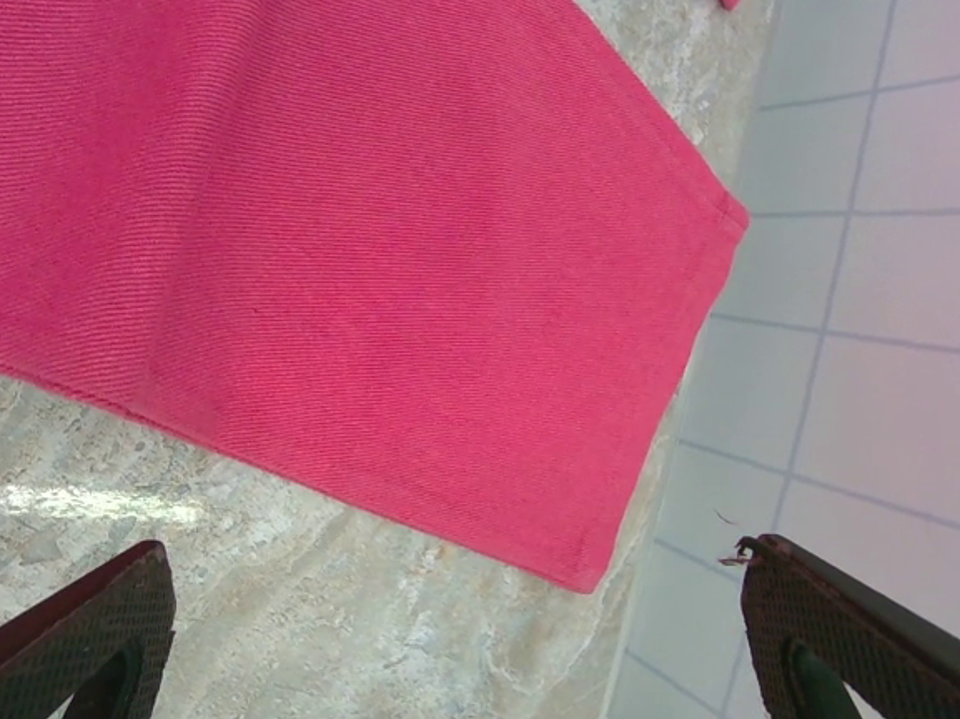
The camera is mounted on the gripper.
Projected onto the approach axis, the distance from the fingertips to the ribbed pink fabric at x=330, y=207 comes to 13.9 centimetres.
In the end effector frame, the vertical misalignment between the approach axis and the ribbed pink fabric at x=330, y=207 is 1.7 centimetres up.
For alignment with the ribbed pink fabric at x=330, y=207, the direction of travel is left.
